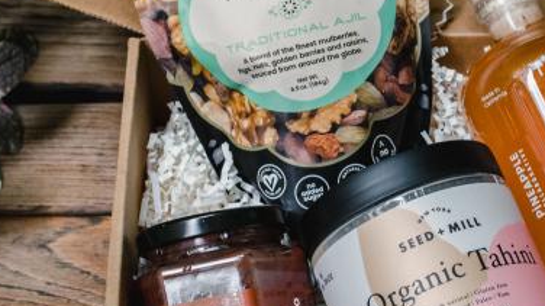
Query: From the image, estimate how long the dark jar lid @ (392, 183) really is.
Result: 0.086 m
